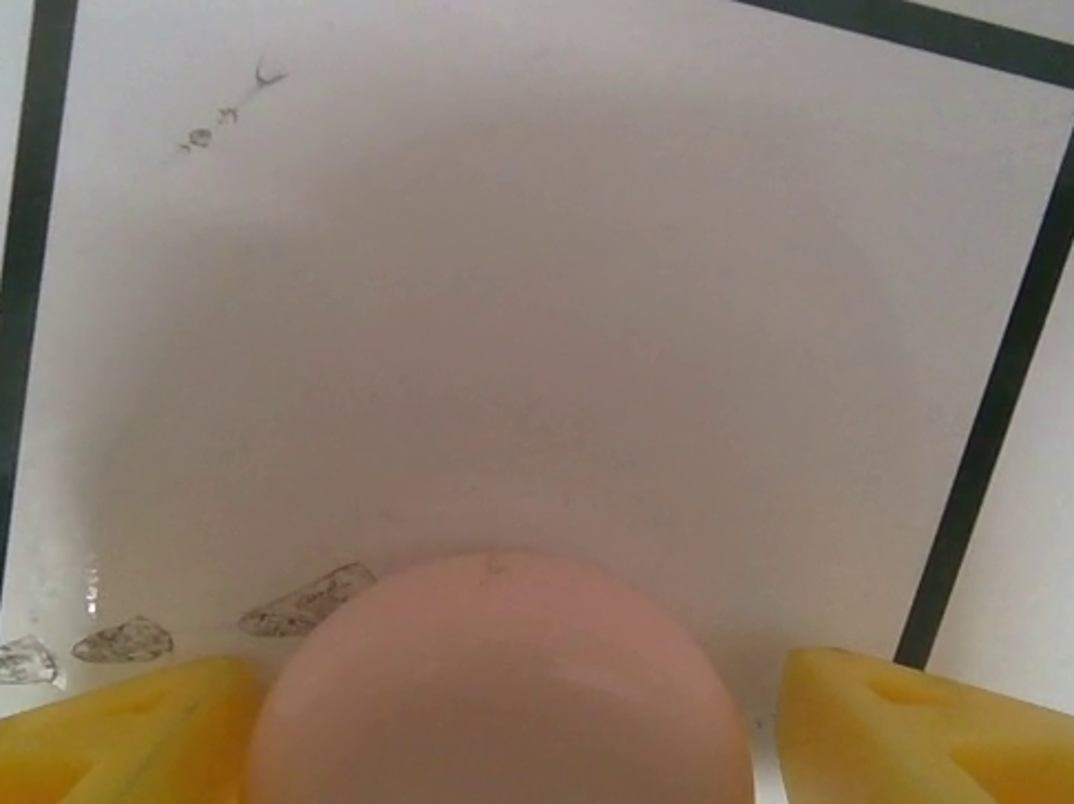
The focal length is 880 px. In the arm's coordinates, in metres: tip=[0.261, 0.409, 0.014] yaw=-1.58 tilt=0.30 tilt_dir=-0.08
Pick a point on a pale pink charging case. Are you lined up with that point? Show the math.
Pale pink charging case: pixel (500, 725)
Going straight down, the gripper lands at: (515, 697)
Offset right in the image: about -0.001 m
Offset up in the image: about 0.006 m (measured parallel to the ground, though from here the point appears below the landing spot)
Image right, in the arm's axes = (cos(yaw), sin(yaw)) = (cos(-1.58), sin(-1.58)) = (-0.009, -1.000)
Image up, in the arm's axes = (-sin(yaw), cos(yaw)) = (1.000, -0.009)
Move = offset right * image right + offset up * image up = -0.001 * (-0.009, -1.000) + 0.006 * (1.000, -0.009) = (0.006, 0.001) m
New position = tip + move = (0.261, 0.409) + (0.006, 0.001) = (0.267, 0.410) m
Distance to move = sqrt(0.006^2 + 0.001^2) = 0.006 m
Lined up (within 0.02 m)? 0.006 < 0.02, so yes
